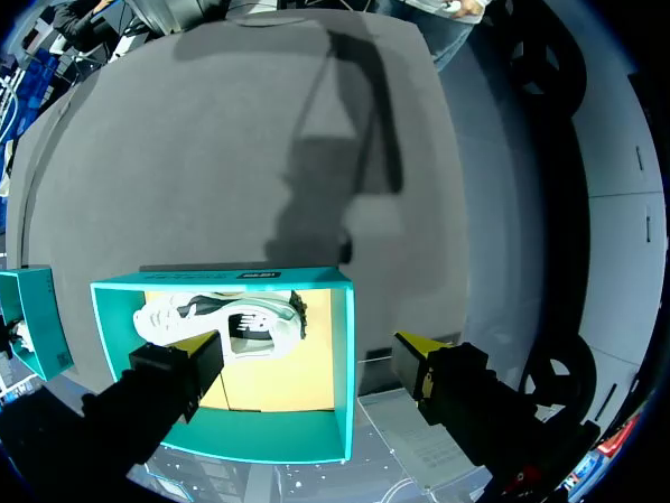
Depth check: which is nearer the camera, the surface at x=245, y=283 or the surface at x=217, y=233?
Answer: the surface at x=245, y=283
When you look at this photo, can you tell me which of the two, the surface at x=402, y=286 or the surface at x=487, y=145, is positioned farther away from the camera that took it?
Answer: the surface at x=487, y=145
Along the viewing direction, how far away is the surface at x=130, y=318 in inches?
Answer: 11.3 in
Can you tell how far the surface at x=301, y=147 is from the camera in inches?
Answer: 14.5 in
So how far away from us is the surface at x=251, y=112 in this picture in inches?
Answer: 13.9 in
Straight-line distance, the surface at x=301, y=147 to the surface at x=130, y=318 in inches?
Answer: 16.9 in
